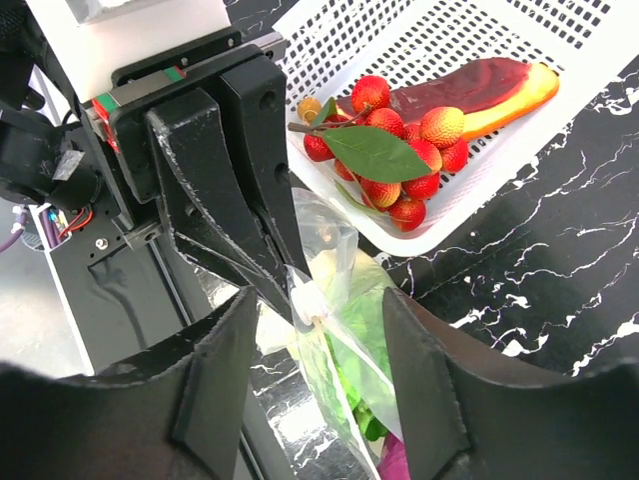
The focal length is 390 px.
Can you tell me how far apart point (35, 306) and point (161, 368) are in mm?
532

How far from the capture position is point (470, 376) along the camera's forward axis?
0.217 feet

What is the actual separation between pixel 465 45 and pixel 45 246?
58.1 cm

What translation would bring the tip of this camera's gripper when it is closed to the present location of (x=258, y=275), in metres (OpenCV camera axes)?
(-0.029, -0.005, 0.035)

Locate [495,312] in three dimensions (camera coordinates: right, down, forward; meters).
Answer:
(0.175, 0.069, 0.395)

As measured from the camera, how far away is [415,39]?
1.536ft

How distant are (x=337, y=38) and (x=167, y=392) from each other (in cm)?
44.9

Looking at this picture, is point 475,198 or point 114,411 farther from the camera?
point 475,198

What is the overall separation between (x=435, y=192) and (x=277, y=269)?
25.5 cm

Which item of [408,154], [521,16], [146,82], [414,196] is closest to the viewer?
[146,82]

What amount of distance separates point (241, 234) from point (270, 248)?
0.016 meters

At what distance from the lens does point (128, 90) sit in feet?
0.402

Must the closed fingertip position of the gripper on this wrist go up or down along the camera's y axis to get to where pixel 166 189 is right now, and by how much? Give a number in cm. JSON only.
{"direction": "up", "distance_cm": 4.1}

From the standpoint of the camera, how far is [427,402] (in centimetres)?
8.4

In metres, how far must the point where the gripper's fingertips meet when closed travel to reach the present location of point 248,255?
0.037

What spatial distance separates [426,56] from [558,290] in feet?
0.984

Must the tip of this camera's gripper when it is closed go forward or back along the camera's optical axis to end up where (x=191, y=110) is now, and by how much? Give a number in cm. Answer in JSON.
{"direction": "back", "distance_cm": 2.5}

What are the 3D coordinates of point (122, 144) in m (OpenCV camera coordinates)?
(-0.065, -0.032, 0.126)

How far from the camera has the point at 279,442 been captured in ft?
1.333

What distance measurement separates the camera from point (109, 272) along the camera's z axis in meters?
0.478

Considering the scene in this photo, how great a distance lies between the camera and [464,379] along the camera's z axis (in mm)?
65

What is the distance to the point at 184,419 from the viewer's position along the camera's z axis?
6.9cm

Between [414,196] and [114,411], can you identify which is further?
[414,196]

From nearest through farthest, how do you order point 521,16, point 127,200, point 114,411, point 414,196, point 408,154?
point 114,411 → point 127,200 → point 408,154 → point 414,196 → point 521,16

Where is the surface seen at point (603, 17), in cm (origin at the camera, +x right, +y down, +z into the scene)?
(27.5, -22.2, 38.0)

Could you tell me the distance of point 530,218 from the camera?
0.408 metres

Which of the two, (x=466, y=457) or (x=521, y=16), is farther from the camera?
(x=521, y=16)
